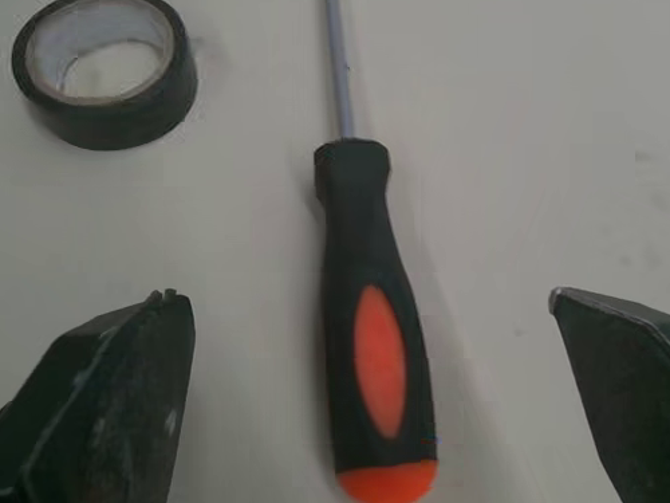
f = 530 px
pixel [198, 109] vs pixel [496, 478] nearer: Pixel [496, 478].
pixel [140, 369] vs pixel [619, 240] nearer: Pixel [140, 369].
pixel [247, 286] z-depth: 14 cm.
true distance pixel [198, 109] to pixel [247, 286]: 6 cm.
measured depth of pixel [94, 227]: 14 cm.
distance from camera to pixel [322, 388]: 13 cm.
